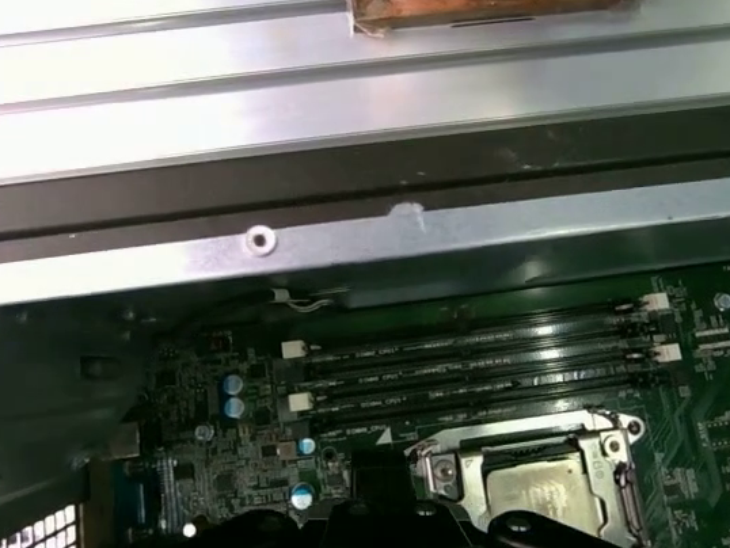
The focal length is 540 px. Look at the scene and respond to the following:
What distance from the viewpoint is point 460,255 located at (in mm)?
88

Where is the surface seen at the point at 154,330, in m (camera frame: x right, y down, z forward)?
(-0.073, 0.019, 0.183)

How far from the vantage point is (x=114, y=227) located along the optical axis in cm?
8.1

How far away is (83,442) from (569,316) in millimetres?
188

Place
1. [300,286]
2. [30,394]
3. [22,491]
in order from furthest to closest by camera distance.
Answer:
[300,286]
[22,491]
[30,394]

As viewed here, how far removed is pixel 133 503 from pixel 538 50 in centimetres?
28.3

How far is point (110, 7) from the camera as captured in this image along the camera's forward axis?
10.74 inches

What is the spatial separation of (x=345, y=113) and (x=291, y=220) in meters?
0.200

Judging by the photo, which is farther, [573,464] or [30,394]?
[573,464]

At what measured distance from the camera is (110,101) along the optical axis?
26.3 centimetres

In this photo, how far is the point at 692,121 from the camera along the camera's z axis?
0.286 feet

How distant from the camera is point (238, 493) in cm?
21.5

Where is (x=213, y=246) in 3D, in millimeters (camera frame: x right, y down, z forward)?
(-23, -4, 81)

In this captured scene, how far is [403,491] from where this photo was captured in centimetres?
12.5

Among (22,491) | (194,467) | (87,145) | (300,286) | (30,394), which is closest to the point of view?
(30,394)

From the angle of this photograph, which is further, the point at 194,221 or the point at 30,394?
the point at 30,394

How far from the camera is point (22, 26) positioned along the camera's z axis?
26.8 centimetres

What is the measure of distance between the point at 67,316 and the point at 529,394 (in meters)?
0.176

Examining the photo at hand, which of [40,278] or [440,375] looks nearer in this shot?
[40,278]

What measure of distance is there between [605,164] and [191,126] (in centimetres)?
22.4

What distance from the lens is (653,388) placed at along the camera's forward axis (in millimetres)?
229

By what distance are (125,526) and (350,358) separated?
0.349 feet

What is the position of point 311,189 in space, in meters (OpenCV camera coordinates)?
(-0.008, -0.013, 0.082)
